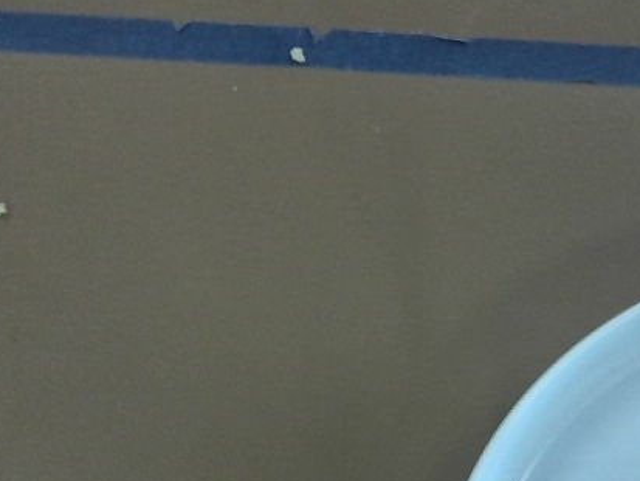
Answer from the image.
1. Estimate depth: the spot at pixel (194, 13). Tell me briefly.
Looks like 179 mm.
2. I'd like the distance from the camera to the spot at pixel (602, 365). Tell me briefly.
Roughly 150 mm.
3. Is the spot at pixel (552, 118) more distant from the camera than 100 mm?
yes
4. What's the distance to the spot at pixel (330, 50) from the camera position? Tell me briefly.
Its depth is about 176 mm.
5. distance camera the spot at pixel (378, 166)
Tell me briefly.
Maybe 172 mm.
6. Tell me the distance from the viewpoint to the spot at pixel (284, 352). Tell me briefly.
It's 167 mm away.
